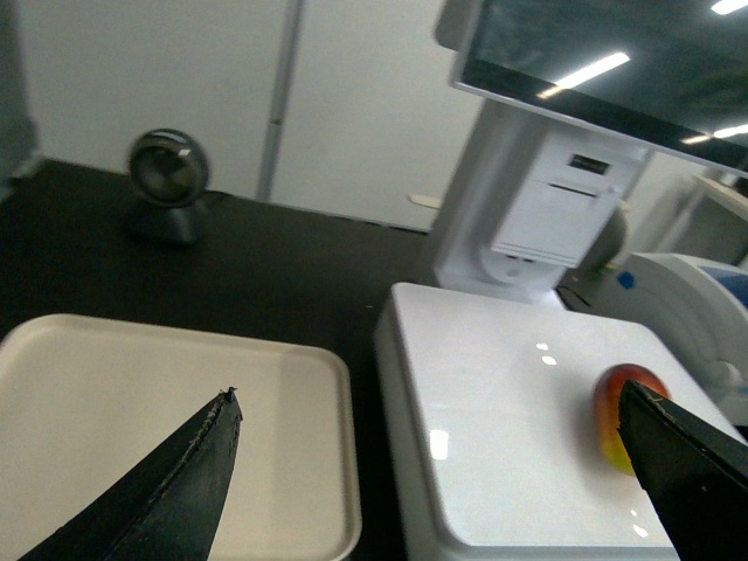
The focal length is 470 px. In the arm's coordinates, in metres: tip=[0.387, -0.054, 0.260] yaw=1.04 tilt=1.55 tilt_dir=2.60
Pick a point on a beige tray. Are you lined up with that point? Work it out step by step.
Beige tray: pixel (95, 390)
Going straight down, the gripper lands: below the image
Error right in the image ~ -0.178 m
Error up in the image ~ 0.226 m
Image right, in the arm's axes = (cos(yaw), sin(yaw)) = (cos(1.04), sin(1.04)) = (0.506, 0.862)
Image up, in the arm's axes = (-sin(yaw), cos(yaw)) = (-0.862, 0.506)
Move = error right * image right + error up * image up = -0.178 * (0.506, 0.862) + 0.226 * (-0.862, 0.506) = (-0.285, -0.039) m
Goal = tip + move = (0.387, -0.054) + (-0.285, -0.039) = (0.102, -0.093) m
Length of the move = sqrt((-0.285)**2 + (-0.039)**2) = 0.288 m
Lined up (within 0.02 m)? 0.288 >= 0.02, so no
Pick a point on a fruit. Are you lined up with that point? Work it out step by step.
Fruit: pixel (605, 396)
Going straight down, the gripper lands: below the image
Error right in the image ~ 0.237 m
Error up in the image ~ 0.215 m
Image right, in the arm's axes = (cos(yaw), sin(yaw)) = (cos(1.04), sin(1.04)) = (0.506, 0.862)
Image up, in the arm's axes = (-sin(yaw), cos(yaw)) = (-0.862, 0.506)
Move = error right * image right + error up * image up = 0.237 * (0.506, 0.862) + 0.215 * (-0.862, 0.506) = (-0.065, 0.313) m
Goal = tip + move = (0.387, -0.054) + (-0.065, 0.313) = (0.322, 0.259) m
Length of the move = sqrt((-0.065)**2 + 0.313**2) = 0.320 m
Lined up (within 0.02 m)? 0.320 >= 0.02, so no
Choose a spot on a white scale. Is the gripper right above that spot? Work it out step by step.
White scale: pixel (518, 503)
Going straight down, the gripper lands: below the image
Error right in the image ~ 0.154 m
Error up in the image ~ 0.130 m
Image right, in the arm's axes = (cos(yaw), sin(yaw)) = (cos(1.04), sin(1.04)) = (0.506, 0.862)
Image up, in the arm's axes = (-sin(yaw), cos(yaw)) = (-0.862, 0.506)
Move = error right * image right + error up * image up = 0.154 * (0.506, 0.862) + 0.130 * (-0.862, 0.506) = (-0.034, 0.199) m
Goal = tip + move = (0.387, -0.054) + (-0.034, 0.199) = (0.353, 0.145) m
Length of the move = sqrt((-0.034)**2 + 0.199**2) = 0.202 m
Lined up (within 0.02 m)? 0.202 >= 0.02, so no
